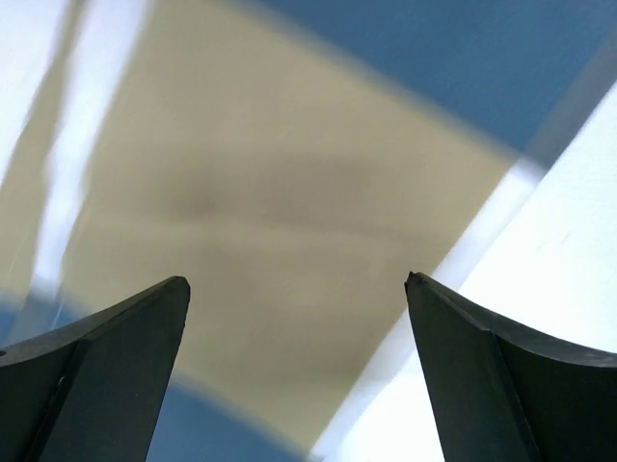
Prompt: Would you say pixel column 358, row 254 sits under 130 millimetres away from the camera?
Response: No.

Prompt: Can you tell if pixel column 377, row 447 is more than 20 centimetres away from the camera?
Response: Yes.

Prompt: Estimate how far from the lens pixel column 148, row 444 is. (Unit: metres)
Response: 0.113 metres.

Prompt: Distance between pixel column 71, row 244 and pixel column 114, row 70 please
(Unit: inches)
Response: 4.3 inches.

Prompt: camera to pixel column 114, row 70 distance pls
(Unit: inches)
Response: 7.8 inches.

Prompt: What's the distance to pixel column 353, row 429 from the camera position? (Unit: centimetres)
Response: 23.6 centimetres.

